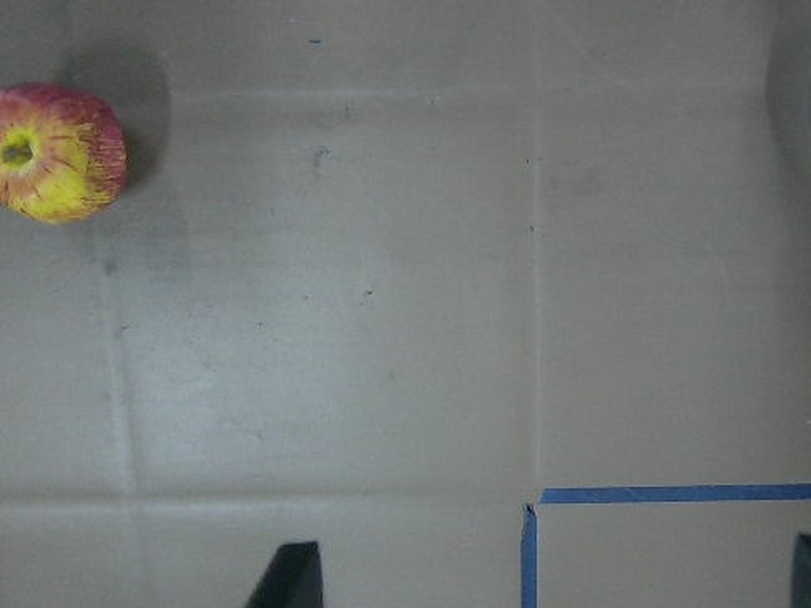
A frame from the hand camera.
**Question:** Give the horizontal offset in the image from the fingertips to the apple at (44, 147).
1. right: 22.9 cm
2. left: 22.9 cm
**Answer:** 2. left: 22.9 cm

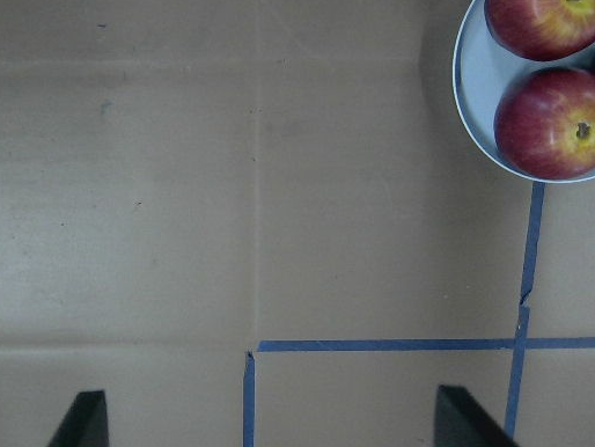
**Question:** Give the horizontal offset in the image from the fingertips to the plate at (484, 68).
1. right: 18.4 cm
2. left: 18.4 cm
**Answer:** 1. right: 18.4 cm

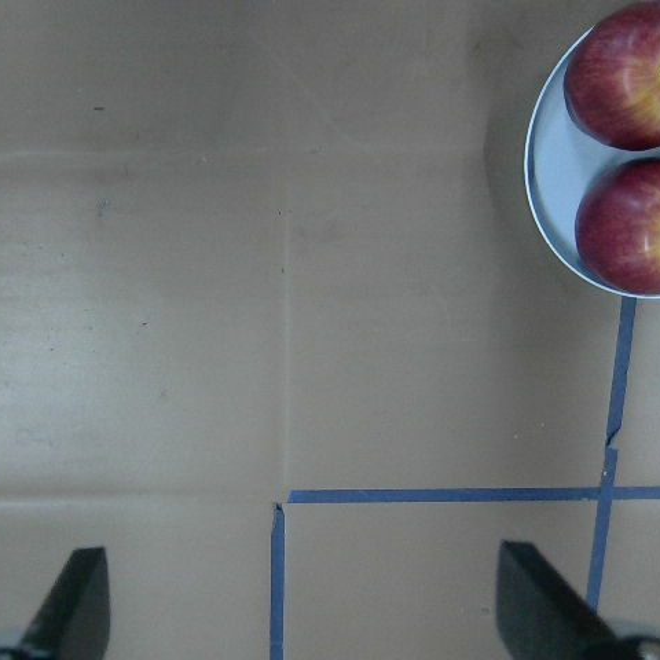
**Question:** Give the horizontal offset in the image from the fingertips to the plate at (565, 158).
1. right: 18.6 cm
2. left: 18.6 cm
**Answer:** 1. right: 18.6 cm

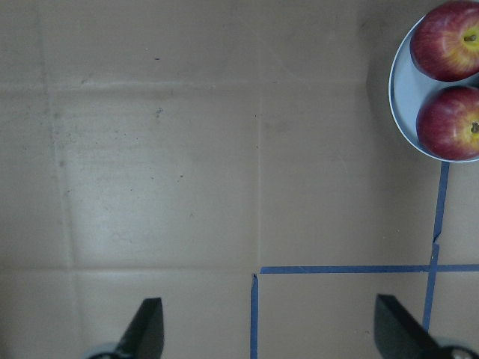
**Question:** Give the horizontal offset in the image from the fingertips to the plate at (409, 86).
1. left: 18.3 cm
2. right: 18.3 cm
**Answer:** 2. right: 18.3 cm

